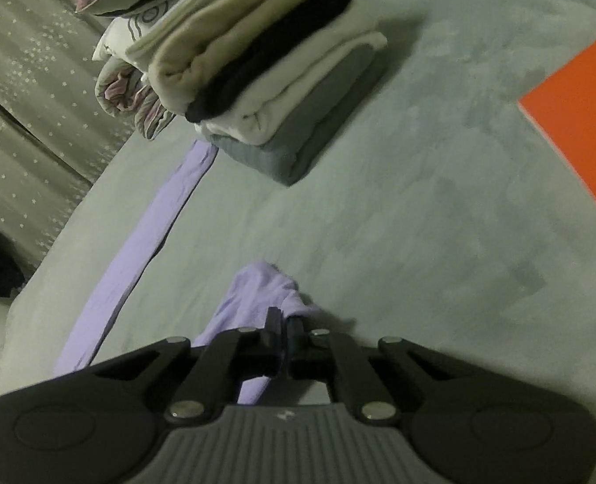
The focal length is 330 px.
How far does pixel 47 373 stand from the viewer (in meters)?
0.42

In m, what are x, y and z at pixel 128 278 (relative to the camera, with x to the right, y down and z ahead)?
(-0.211, 0.046, 0.367)

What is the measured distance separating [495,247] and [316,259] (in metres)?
0.10

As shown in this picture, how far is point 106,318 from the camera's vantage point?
347mm

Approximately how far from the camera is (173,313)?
0.26 metres

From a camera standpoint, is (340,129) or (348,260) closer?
(348,260)

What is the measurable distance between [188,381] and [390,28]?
14.07 inches

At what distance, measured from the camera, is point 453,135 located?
6.72 inches

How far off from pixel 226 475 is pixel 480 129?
0.635 feet

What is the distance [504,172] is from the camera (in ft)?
0.45

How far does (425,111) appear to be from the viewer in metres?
0.20

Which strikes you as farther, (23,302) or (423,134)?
(23,302)

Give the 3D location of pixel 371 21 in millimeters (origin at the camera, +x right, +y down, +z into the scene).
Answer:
(66, -191, 232)

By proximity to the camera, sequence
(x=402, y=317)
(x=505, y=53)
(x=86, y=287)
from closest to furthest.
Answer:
(x=402, y=317), (x=505, y=53), (x=86, y=287)

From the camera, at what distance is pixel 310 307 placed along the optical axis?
0.561ft

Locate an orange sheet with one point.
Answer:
(588, 119)

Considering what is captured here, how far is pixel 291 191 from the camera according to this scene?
252 millimetres

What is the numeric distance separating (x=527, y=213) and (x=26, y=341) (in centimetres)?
109.4
